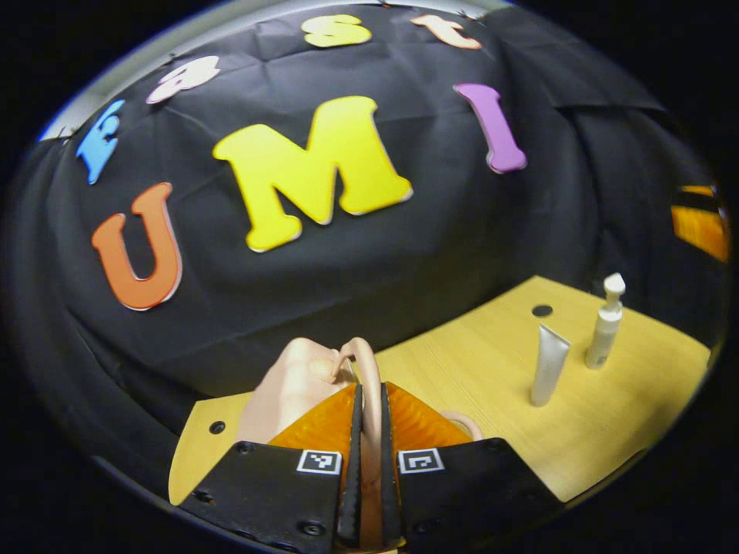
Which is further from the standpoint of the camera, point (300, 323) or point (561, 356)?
point (300, 323)

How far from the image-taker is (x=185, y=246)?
40.4cm

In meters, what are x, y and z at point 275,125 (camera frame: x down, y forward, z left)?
(-0.358, 0.385, 0.198)

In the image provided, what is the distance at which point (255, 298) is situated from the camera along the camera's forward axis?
45.9 cm

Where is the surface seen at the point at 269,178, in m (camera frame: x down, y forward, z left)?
(-0.220, 0.413, 0.198)

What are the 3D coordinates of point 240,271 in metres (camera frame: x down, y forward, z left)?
(-0.012, 0.442, 0.259)

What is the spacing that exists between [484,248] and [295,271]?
17.18 inches

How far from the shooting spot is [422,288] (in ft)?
1.728

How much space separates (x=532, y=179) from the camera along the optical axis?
1.713 ft

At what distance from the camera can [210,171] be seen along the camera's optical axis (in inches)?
15.01

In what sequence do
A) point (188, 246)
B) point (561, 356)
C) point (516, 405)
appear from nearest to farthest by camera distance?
point (561, 356)
point (516, 405)
point (188, 246)

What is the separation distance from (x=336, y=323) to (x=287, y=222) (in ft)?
0.837

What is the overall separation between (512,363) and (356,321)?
33.7 centimetres

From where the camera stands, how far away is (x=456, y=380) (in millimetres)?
392

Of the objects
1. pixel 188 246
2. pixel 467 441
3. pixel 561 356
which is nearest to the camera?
pixel 467 441

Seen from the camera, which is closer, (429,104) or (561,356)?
(561,356)

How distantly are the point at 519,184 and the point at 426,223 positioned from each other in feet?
1.052

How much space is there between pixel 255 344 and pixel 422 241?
0.444 m

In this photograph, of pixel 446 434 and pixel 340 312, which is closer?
pixel 446 434

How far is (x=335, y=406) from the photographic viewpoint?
0.355 ft

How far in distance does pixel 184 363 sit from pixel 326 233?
51.6cm

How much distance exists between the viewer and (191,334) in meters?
0.440

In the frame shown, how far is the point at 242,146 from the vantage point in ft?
1.256
